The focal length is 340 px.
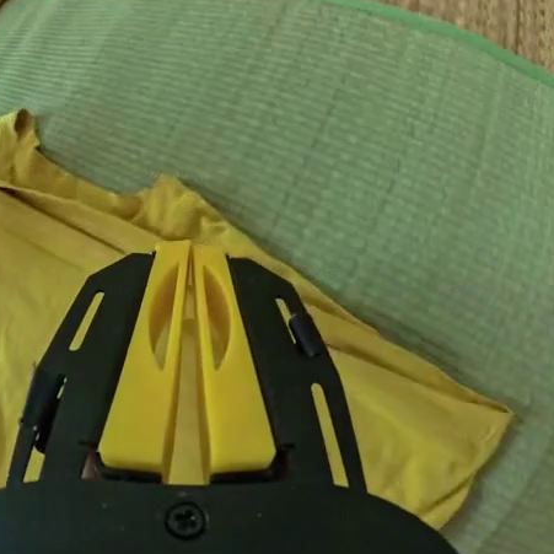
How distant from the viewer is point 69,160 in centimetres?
27.0

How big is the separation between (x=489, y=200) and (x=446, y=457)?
170 mm

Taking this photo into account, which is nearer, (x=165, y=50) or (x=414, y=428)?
(x=414, y=428)

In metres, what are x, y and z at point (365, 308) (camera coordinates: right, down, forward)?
(0.058, 0.021, 0.223)

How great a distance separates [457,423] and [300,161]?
207 mm

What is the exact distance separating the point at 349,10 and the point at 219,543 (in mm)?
349

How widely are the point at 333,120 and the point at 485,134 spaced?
11.6 centimetres

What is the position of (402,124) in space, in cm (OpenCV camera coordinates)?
(9.6, -10.7, 23.3)

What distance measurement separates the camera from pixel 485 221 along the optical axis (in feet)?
0.715

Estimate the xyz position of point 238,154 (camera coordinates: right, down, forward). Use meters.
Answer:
(-0.026, -0.092, 0.247)

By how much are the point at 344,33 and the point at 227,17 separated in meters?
0.110

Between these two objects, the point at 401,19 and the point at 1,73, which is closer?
the point at 401,19

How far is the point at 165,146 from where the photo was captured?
257 millimetres

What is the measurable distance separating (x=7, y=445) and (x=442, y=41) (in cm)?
53.3

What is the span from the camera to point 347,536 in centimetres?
4.9

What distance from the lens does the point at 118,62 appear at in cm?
27.7

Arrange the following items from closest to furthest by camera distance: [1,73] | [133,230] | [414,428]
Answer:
[414,428] < [133,230] < [1,73]

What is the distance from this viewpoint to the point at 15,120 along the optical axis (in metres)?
0.283

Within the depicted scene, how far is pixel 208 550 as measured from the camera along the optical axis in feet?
0.141

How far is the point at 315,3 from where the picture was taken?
0.834 feet

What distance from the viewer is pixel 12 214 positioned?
27.0 centimetres

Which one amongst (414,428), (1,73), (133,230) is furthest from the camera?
(1,73)
